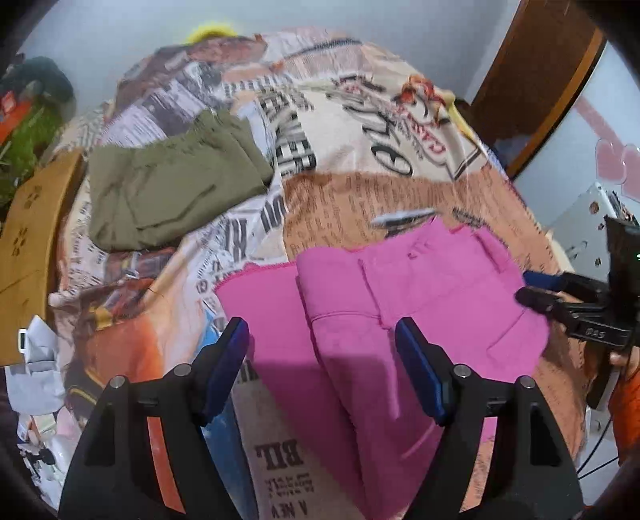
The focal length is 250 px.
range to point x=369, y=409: 10.2 centimetres.
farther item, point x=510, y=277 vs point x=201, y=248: Point x=201, y=248.
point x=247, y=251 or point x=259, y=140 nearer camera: Point x=247, y=251.
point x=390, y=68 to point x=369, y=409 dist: 61.7 centimetres.
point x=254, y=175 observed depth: 26.0 centimetres.
